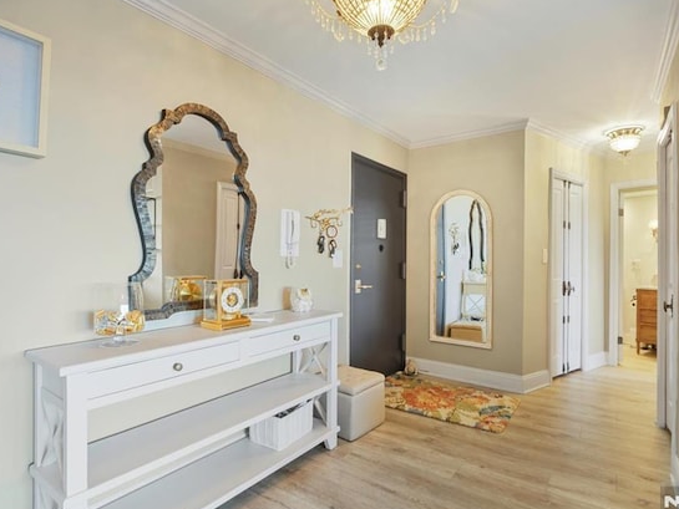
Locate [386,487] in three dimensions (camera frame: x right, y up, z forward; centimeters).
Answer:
(26, -128, 212)

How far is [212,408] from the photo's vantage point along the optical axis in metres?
2.09

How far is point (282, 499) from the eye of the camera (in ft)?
6.57

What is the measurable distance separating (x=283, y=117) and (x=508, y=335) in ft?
9.50

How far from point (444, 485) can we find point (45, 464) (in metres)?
1.90

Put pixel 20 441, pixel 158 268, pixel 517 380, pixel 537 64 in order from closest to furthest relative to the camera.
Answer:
pixel 20 441
pixel 158 268
pixel 537 64
pixel 517 380

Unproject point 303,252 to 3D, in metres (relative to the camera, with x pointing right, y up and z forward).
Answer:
(-0.28, 0.02, 2.96)

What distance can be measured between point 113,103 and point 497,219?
11.1ft

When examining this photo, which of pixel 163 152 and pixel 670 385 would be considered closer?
pixel 163 152

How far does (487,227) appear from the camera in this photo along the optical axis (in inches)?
156

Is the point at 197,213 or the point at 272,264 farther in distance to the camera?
the point at 272,264

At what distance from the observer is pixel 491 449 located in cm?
254

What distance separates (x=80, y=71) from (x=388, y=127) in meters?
2.75

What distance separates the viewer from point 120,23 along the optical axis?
1.86 metres

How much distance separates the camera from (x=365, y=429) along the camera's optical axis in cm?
276

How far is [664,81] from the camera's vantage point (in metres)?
2.70

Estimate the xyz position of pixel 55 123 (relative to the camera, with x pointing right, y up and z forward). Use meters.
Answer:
(-1.20, 0.55, 1.63)

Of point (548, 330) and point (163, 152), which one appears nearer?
point (163, 152)

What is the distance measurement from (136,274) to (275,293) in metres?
1.01

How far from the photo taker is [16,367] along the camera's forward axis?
1.51 meters

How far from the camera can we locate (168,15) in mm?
2028

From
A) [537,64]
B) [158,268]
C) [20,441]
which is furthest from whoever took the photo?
[537,64]

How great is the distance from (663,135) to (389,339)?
111 inches
